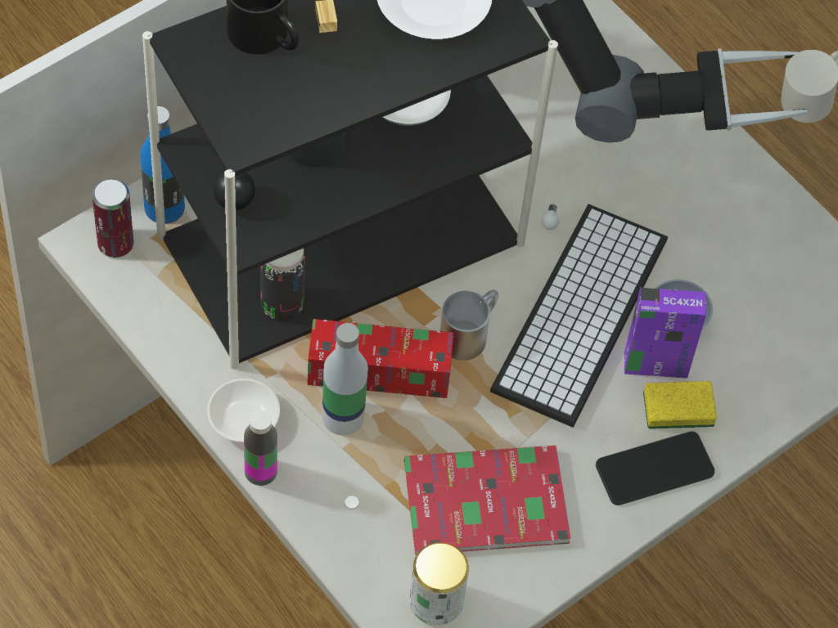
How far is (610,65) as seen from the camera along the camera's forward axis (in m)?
3.475

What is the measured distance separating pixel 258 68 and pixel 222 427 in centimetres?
54.6

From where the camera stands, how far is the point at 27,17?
473.8cm

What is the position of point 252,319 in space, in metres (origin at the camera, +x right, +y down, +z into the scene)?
(-0.240, 0.008, 3.448)

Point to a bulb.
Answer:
[550,218]

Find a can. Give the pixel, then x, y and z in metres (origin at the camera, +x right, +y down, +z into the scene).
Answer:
[113,217], at (-0.436, -0.137, 3.411)

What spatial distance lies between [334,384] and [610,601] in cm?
106.9

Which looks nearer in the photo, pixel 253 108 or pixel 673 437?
pixel 253 108

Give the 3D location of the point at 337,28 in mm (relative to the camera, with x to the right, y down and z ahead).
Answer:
(-107, -376, 3142)

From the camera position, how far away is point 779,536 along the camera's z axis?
4.223 metres

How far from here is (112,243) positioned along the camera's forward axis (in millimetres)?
3467

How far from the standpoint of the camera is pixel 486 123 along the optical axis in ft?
11.035

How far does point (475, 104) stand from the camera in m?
3.380

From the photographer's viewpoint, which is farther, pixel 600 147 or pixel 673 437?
pixel 600 147

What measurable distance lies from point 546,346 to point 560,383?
65 millimetres

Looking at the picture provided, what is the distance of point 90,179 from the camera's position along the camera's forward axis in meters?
3.621

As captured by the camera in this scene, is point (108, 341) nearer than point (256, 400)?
No

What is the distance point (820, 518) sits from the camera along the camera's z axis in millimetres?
4245

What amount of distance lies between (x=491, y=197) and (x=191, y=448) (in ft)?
3.085
